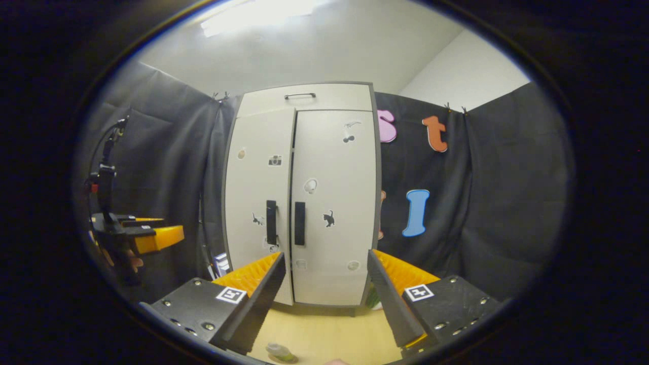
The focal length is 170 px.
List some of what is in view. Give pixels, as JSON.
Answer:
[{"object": "round coaster", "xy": [282, 358]}, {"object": "cabinet", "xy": [304, 203]}]

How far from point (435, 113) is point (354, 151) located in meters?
0.856

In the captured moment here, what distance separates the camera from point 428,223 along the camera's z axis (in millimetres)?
813

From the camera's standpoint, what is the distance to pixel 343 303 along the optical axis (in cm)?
43.0

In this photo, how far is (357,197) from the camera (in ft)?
1.431

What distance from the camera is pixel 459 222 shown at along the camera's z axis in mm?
795

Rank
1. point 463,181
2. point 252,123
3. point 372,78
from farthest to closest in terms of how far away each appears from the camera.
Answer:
point 372,78
point 463,181
point 252,123

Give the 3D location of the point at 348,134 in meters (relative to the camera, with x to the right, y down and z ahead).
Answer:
(0.067, -0.169, 0.444)

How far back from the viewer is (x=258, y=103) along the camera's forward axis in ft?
1.489

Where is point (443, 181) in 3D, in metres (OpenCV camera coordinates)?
(0.725, -0.032, 0.804)

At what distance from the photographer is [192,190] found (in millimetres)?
597

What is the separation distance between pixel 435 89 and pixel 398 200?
1.365 metres

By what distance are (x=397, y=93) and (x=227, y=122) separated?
2212mm

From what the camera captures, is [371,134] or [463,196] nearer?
[371,134]

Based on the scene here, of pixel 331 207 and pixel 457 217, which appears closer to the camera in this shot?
pixel 331 207

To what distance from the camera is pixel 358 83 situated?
1.524ft

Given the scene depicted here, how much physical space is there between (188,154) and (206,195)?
10.04 inches

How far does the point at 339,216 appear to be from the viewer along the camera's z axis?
437mm
